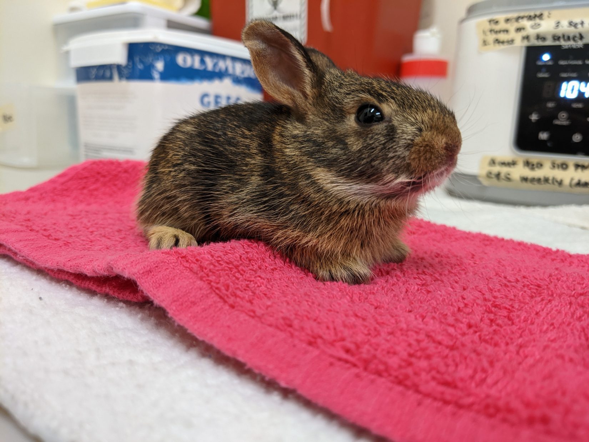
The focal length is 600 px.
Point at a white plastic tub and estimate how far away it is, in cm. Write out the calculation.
Location: (151, 86)
Edges: (78, 105), (250, 61)
Apparent span = √((250 − 78)² + (105 − 61)²) = 178 px
Actual span ≈ 16.9 cm
Depth = focal length × actual span ÷ apparent span = 600 × 16.9 ÷ 178 = 57.0 cm
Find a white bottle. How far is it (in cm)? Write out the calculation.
Location: (426, 64)
Edges: (422, 29), (430, 92)
Apparent span = √((430 − 422)² + (92 − 29)²) = 64 px
Actual span ≈ 6.3 cm
Depth = focal length × actual span ÷ apparent span = 600 × 6.3 ÷ 64 = 59.1 cm
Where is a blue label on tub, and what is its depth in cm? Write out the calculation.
Location: (173, 66)
Edges: (77, 68), (252, 68)
Apparent span = 252 − 77 = 175 px
Actual span ≈ 16.5 cm
Depth = focal length × actual span ÷ apparent span = 600 × 16.5 ÷ 175 = 56.6 cm
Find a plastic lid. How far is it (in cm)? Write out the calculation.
Location: (120, 39)
Edges: (64, 48), (240, 43)
Apparent span = √((240 − 64)² + (48 − 43)²) = 176 px
Actual span ≈ 16.7 cm
Depth = focal length × actual span ÷ apparent span = 600 × 16.7 ÷ 176 = 56.9 cm
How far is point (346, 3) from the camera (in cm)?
56.1
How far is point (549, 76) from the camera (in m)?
0.52
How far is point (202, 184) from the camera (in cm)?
37.8
